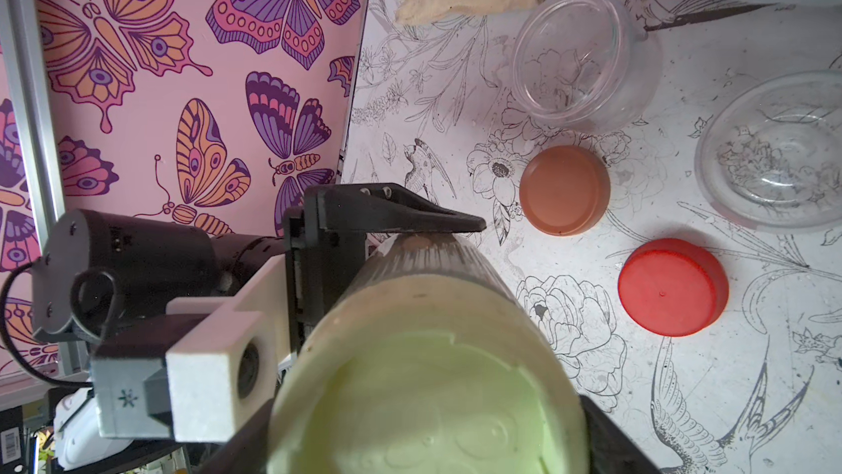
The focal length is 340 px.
- If the robot grabbed the pale green lid located at (x=422, y=430) when it meant to grab the red lid located at (x=672, y=284), did it err to the right or left? Format: JSON
- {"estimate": "left"}
- If the arm was aimed at the red lid located at (x=672, y=284) but stopped at the pale green lid located at (x=422, y=430), on which side of its target did it miss, left or right? Format: JSON
- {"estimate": "left"}
- If the camera had to dodge the brown lid located at (x=563, y=190), which way should it dodge, left or right? Format: JSON
- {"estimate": "left"}
- Moving your eyes downward from the top of the picture, which do you hit first: the brown lid located at (x=563, y=190) or the pale green lid located at (x=422, y=430)? Format: JSON
- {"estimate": "the brown lid"}
